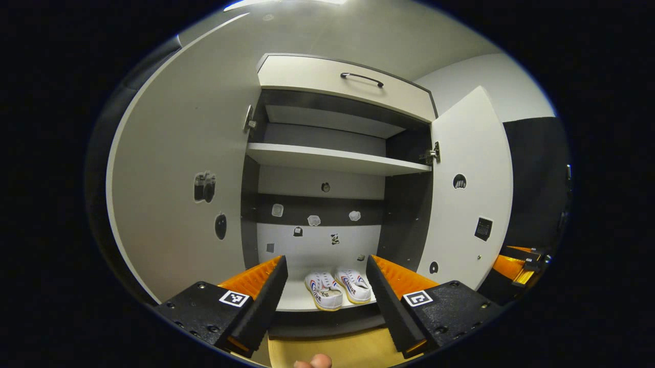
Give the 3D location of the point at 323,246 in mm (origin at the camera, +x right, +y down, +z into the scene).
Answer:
(-12, 263, 574)

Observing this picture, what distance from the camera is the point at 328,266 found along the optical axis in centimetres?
57.8

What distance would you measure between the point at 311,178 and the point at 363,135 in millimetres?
278

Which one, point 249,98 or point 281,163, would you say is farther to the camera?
point 281,163

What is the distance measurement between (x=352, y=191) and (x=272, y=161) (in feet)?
1.023

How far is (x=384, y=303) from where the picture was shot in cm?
7.6

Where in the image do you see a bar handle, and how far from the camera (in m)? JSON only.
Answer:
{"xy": [362, 77], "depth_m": 0.342}

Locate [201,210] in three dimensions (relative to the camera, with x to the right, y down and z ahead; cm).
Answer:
(-12.8, 3.0, 13.0)

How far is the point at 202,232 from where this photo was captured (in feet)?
0.417

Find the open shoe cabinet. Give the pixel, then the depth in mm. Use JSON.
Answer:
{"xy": [337, 159], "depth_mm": 372}

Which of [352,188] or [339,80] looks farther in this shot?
[352,188]

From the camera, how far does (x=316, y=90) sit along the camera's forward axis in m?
0.312

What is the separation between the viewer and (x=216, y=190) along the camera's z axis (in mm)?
169

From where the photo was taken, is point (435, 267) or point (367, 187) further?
point (367, 187)

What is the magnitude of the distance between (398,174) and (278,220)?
17.56 inches

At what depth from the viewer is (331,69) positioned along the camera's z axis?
12.70 inches

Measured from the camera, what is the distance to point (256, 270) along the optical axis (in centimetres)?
10.4

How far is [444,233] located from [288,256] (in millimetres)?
513

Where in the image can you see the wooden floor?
[348, 350]

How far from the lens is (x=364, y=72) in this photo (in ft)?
1.130
